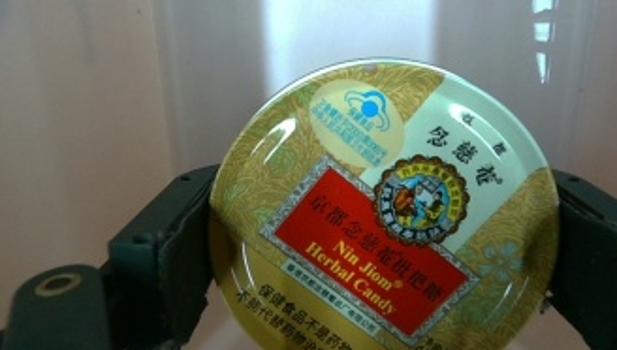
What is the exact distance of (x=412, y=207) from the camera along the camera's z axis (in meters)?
0.067

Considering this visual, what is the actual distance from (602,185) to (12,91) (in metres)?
0.213

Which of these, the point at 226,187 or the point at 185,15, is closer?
the point at 226,187

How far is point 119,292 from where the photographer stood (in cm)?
6.6

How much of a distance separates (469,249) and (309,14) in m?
0.095

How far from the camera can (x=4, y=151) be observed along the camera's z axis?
0.157 m

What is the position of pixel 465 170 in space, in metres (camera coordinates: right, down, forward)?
(0.026, -0.001, 0.065)

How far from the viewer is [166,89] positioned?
5.68 inches

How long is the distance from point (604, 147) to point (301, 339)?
0.126 meters

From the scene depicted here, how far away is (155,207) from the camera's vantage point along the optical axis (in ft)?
0.246

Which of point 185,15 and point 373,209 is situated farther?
point 185,15

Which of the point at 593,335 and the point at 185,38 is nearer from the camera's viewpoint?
the point at 593,335

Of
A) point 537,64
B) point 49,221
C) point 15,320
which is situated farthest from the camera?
point 49,221

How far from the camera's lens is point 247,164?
7.0cm

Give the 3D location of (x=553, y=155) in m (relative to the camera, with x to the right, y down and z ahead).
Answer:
(0.085, -0.007, 0.136)

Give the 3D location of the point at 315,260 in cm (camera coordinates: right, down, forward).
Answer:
(0.1, 1.5, 7.1)

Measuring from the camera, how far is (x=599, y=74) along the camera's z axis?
0.126 metres

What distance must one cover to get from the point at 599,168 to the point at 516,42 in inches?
2.15

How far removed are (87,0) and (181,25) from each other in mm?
32

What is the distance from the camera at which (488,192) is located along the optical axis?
0.216ft

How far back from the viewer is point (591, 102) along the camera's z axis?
0.129 metres

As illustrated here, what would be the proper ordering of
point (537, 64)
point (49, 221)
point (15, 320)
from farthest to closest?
point (49, 221) → point (537, 64) → point (15, 320)

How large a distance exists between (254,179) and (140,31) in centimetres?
9.7
